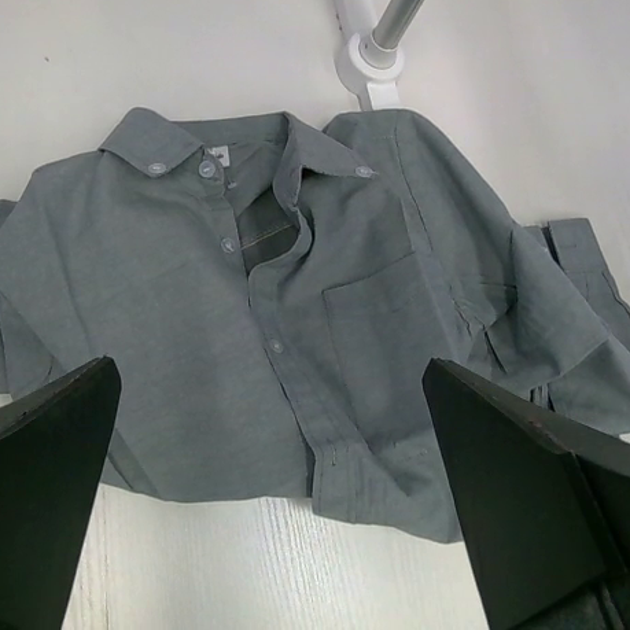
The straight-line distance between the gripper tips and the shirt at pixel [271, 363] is 21 centimetres.
